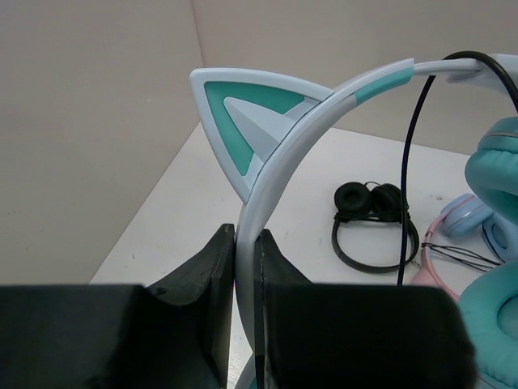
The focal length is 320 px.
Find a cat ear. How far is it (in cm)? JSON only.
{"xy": [248, 109], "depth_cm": 11.0}
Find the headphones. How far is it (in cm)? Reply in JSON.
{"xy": [357, 203], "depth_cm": 58.1}
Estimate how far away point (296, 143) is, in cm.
11.0
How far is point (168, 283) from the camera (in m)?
0.081
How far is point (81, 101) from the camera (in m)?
0.446
